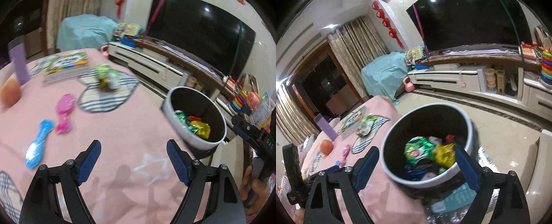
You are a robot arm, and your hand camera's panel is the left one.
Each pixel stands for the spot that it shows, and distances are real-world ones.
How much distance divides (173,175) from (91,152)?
0.142 metres

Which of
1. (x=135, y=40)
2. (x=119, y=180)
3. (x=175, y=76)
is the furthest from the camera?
(x=135, y=40)

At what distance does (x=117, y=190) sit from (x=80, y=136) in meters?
0.111

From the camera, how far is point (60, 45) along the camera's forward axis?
1.291 metres

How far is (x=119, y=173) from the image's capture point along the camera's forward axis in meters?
0.144

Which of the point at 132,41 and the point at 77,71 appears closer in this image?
the point at 77,71

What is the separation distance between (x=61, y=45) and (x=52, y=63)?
1.736 metres

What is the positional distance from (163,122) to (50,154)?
0.232 meters

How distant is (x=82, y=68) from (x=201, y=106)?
0.413 meters

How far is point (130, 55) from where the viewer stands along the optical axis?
1.202 meters

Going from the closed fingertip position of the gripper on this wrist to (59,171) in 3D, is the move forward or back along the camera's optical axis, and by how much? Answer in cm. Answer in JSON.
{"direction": "back", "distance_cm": 7.3}

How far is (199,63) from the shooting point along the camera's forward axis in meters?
0.852

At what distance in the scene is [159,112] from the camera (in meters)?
0.240

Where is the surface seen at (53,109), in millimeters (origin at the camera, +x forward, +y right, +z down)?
(198, -186, -10)

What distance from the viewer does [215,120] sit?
267 millimetres

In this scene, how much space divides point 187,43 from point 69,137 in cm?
124.8

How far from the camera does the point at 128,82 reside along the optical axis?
0.977ft

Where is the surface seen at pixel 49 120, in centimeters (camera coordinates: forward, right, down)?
(17.4, -17.7, 1.6)

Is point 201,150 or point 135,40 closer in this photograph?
point 201,150

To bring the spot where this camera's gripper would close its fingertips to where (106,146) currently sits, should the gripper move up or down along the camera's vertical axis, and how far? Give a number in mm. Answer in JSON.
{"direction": "down", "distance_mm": 21}

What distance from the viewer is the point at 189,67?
0.827m

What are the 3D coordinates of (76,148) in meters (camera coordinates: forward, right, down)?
(0.156, -0.096, 0.060)

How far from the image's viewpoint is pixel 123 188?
0.421 ft

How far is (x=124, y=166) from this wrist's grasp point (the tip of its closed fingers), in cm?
5.6

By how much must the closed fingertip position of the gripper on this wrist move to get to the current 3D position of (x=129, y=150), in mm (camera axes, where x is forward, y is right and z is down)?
(43, -6, 28)

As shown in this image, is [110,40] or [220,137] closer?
[220,137]

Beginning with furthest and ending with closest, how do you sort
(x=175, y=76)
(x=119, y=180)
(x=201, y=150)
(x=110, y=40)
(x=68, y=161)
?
(x=110, y=40) → (x=175, y=76) → (x=201, y=150) → (x=119, y=180) → (x=68, y=161)
